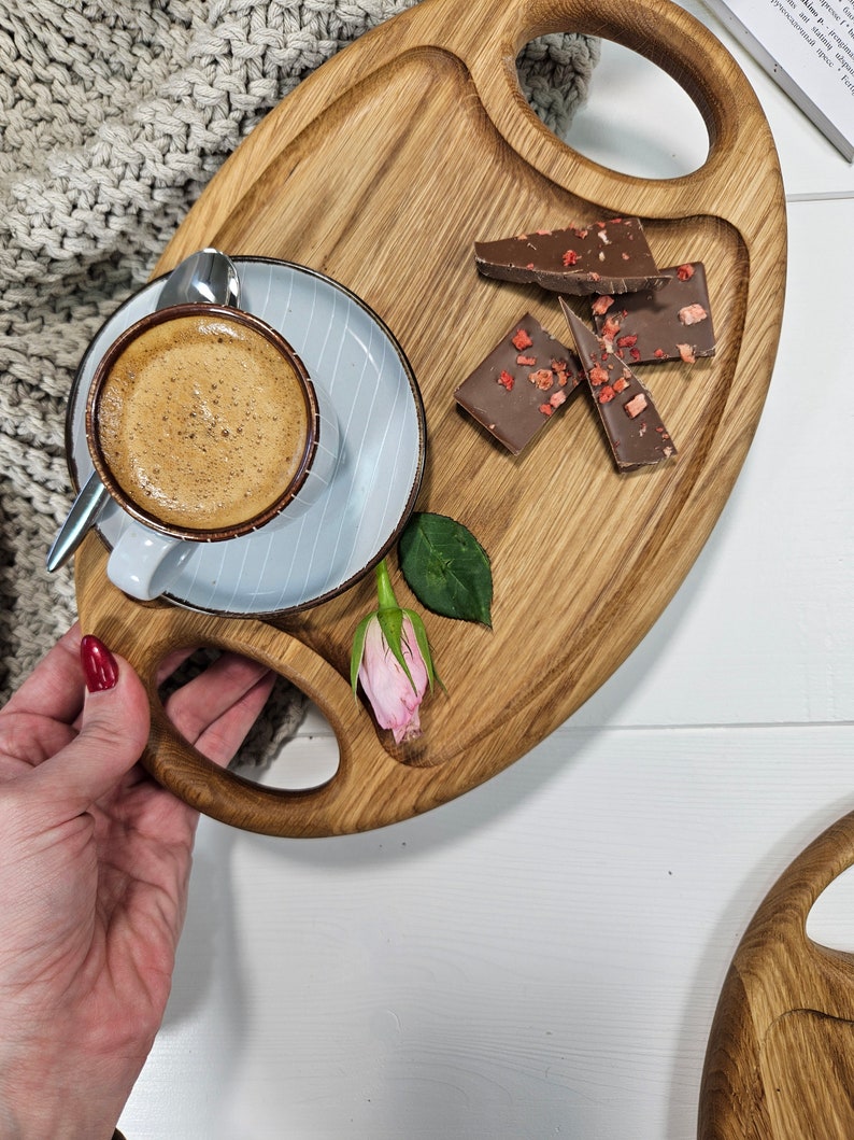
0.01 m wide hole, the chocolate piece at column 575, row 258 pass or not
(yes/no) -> No.
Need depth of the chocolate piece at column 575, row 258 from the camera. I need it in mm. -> 534 mm.
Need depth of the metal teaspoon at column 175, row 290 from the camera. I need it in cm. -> 52.2 cm.
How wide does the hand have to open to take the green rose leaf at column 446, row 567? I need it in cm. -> 3.3 cm.
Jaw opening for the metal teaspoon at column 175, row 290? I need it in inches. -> 1.2 in.
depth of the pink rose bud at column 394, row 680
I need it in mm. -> 533 mm.
